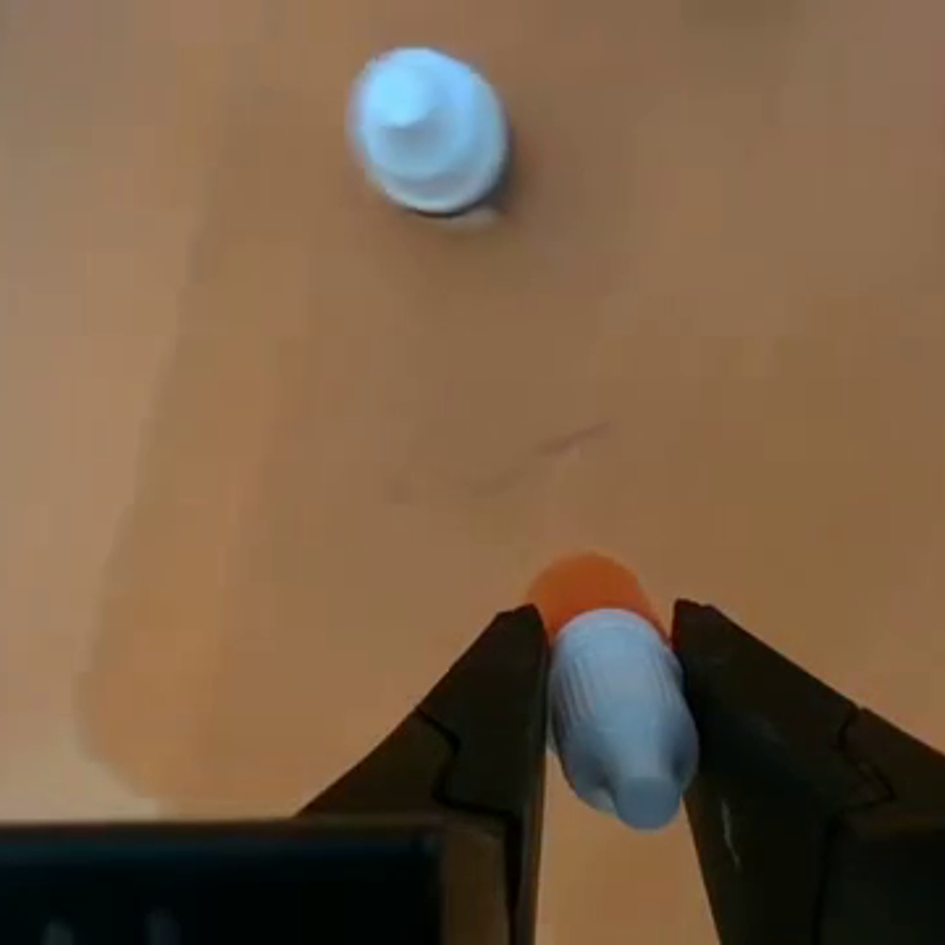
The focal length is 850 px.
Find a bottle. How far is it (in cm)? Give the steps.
Location: (426, 119)
Endpoints: (350, 133), (507, 133)
Size in pixels = 507 − 350 = 157 px
Actual size ≈ 2.0 cm
Depth = focal length × actual size / size in pixels = 850 × 2.0 / 157 = 10.8 cm
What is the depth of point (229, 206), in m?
0.14
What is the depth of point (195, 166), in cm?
13.8
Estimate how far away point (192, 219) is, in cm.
14.0
